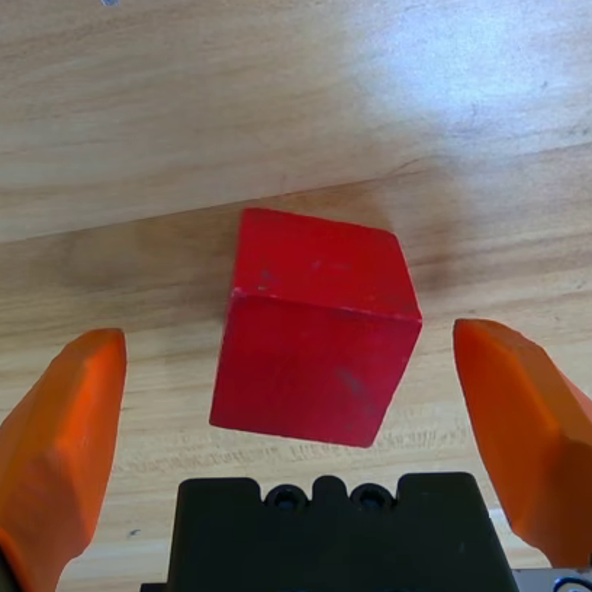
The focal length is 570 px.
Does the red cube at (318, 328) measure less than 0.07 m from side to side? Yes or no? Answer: Yes
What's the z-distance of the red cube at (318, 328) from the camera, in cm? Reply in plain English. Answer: The camera sees the red cube at (318, 328) at a depth of 11.9 cm.
